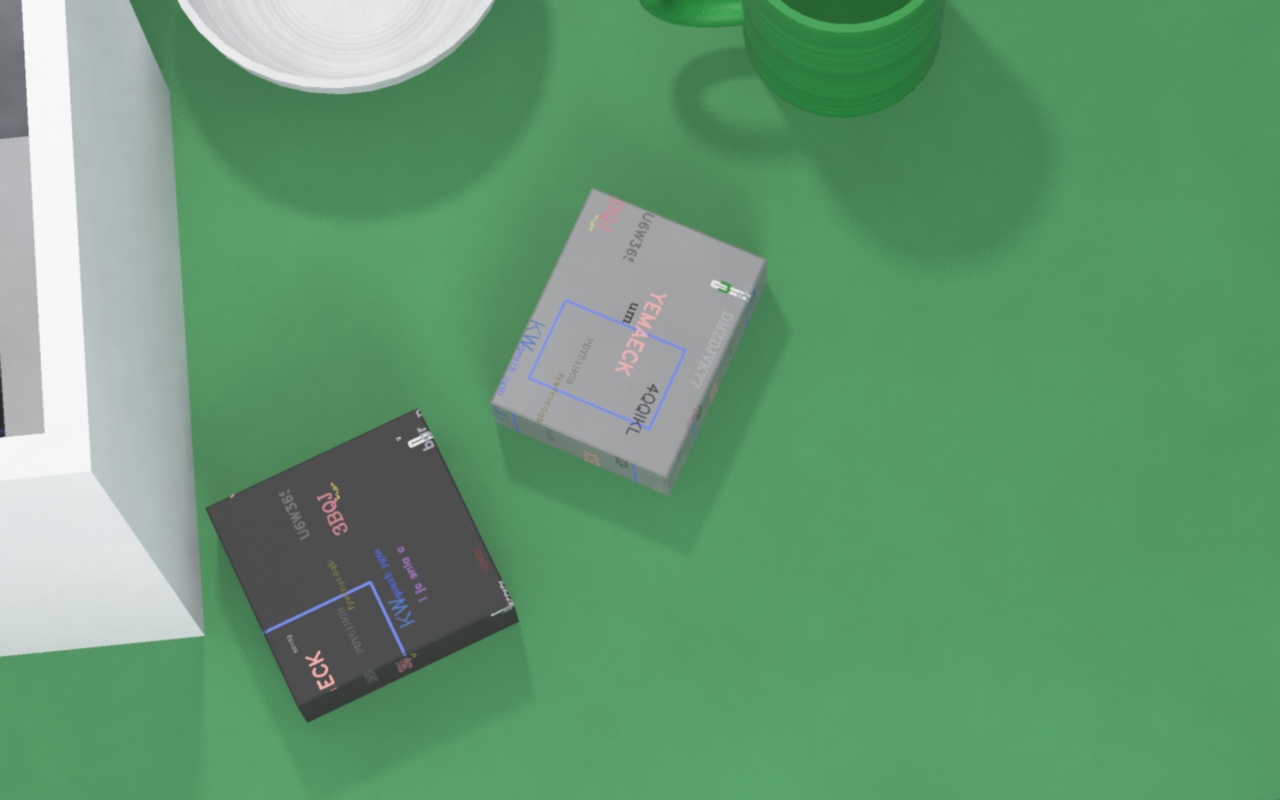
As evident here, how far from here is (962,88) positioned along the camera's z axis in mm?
1321

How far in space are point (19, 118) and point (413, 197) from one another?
0.463 ft

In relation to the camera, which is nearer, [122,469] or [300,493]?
[122,469]

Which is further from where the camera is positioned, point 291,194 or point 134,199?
point 291,194

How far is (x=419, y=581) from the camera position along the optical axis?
1.248 m

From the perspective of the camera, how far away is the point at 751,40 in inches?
51.35

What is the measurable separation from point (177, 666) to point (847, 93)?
305mm

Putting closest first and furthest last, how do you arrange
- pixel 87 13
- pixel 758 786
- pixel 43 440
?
pixel 43 440, pixel 87 13, pixel 758 786

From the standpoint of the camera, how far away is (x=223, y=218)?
131.7cm

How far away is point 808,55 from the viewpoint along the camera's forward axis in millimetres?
1268

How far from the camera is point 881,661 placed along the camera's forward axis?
1.265 meters

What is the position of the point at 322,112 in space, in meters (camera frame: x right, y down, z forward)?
(-0.113, -0.103, 1.327)

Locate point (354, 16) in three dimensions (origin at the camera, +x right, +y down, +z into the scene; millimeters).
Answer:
(-102, -137, 1332)

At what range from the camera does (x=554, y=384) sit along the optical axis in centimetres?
126.9

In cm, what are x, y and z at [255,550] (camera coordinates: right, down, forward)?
(-13.0, 5.1, 125.3)

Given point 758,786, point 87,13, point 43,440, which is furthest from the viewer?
point 758,786

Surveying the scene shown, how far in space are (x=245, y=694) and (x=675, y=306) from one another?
0.198 m

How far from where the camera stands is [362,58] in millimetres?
1325

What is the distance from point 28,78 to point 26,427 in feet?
0.740

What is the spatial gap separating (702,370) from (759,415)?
0.034 meters

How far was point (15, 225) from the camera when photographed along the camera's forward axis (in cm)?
131.6
